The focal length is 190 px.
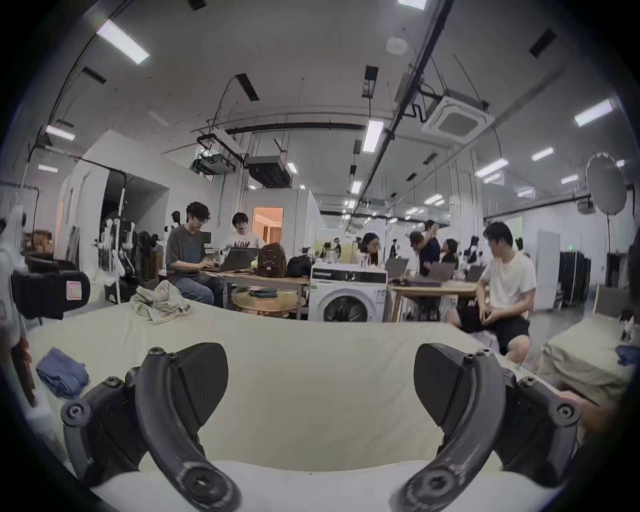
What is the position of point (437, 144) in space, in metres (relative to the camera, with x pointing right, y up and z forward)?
(4.204, 4.011, 5.164)

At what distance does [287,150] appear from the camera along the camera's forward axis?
6689mm

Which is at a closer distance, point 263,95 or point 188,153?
point 263,95

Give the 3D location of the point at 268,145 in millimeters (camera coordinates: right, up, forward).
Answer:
(-1956, 4245, 6293)

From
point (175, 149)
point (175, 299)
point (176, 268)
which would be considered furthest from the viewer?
point (175, 149)

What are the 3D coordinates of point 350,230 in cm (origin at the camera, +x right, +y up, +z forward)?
(130.2, 111.1, 806.8)

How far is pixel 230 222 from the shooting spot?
226.78 inches

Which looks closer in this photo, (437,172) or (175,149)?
(175,149)

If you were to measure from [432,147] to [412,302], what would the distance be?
634.5 cm

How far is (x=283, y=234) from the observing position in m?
6.321

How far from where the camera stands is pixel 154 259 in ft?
11.042

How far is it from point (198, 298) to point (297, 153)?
23.495ft

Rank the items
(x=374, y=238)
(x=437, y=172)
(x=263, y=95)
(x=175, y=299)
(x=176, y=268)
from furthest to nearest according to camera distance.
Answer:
(x=437, y=172), (x=263, y=95), (x=374, y=238), (x=176, y=268), (x=175, y=299)

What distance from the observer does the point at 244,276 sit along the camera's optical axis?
1431 mm

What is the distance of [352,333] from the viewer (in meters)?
0.880

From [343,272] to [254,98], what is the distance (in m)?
5.675

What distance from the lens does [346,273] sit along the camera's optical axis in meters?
1.392

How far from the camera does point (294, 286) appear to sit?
144.4 centimetres

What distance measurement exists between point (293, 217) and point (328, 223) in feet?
7.429

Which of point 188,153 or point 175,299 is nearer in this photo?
point 175,299

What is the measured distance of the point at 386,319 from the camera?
1407 millimetres

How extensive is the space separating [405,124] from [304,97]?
3.188 m

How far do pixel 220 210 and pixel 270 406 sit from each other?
6457mm
